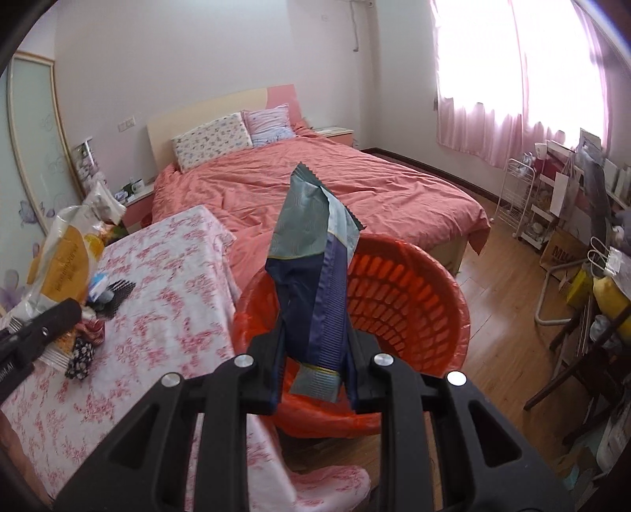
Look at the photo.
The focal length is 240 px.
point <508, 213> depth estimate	1.589 m
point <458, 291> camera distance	0.257 m
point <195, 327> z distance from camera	0.251 m
